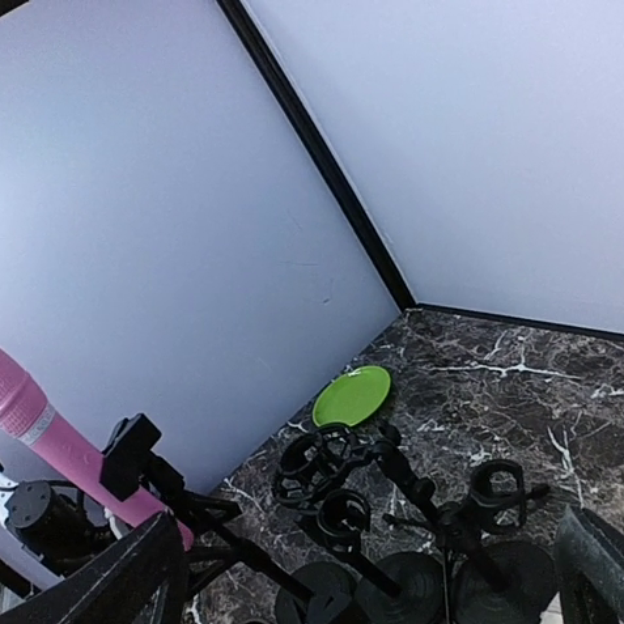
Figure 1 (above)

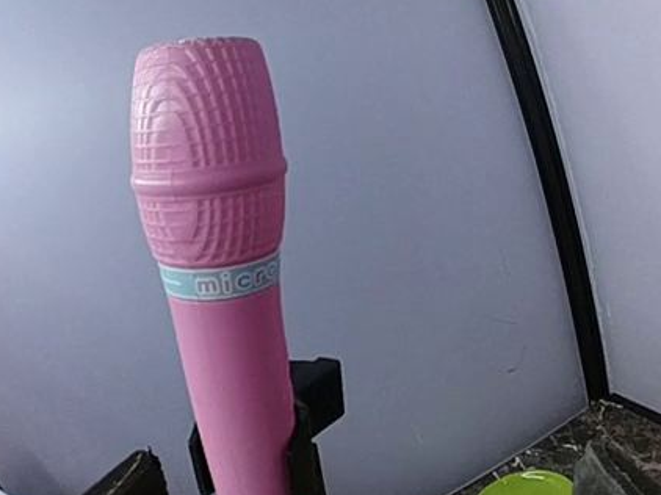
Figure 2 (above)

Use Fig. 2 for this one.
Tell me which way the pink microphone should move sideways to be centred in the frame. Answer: Right
